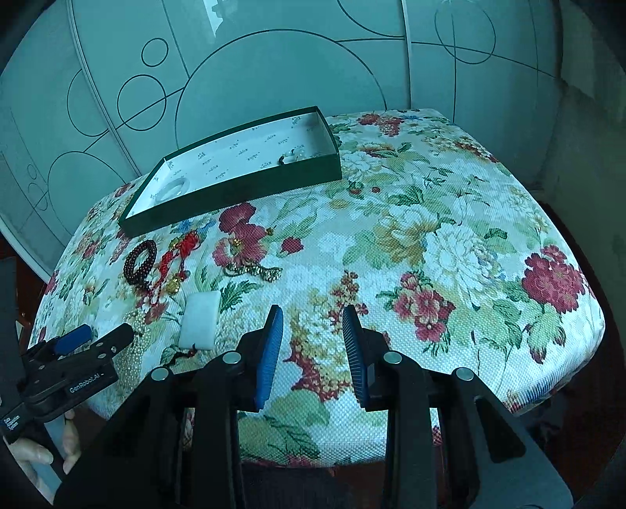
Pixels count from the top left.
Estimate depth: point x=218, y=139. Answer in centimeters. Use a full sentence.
The camera is separated from point x=218, y=139 by 40.4 cm.
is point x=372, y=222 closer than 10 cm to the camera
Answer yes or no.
No.
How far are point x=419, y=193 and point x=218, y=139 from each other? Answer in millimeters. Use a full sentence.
The distance from point x=419, y=193 to point x=218, y=139 is 375 mm.
